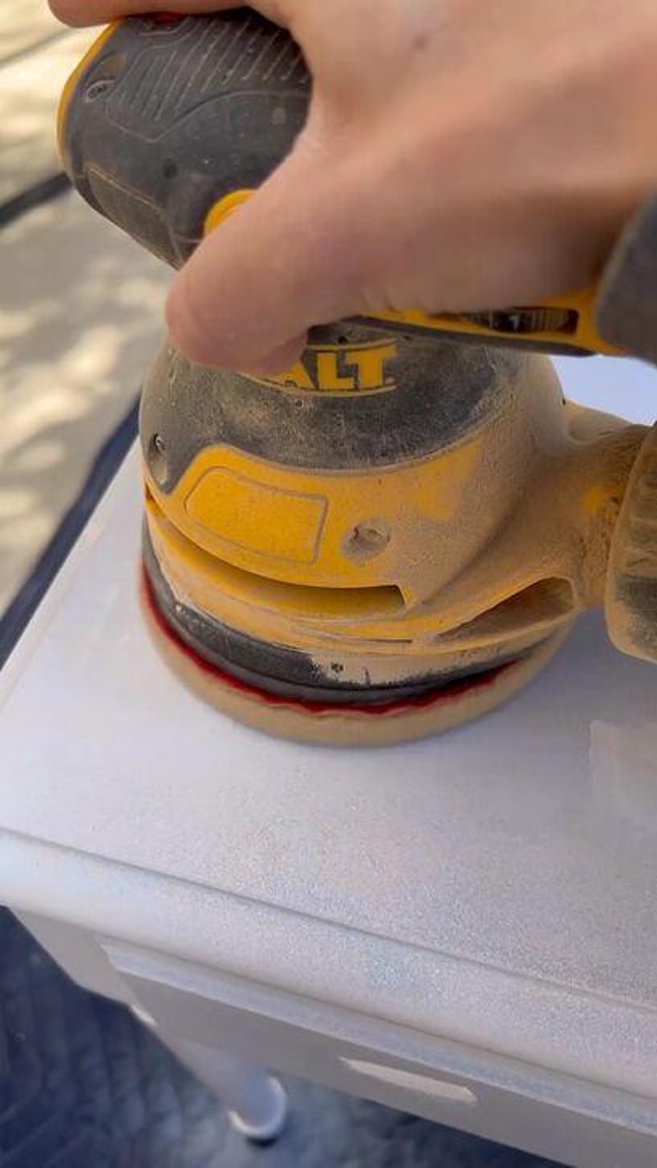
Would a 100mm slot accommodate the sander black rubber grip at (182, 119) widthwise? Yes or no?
Yes.
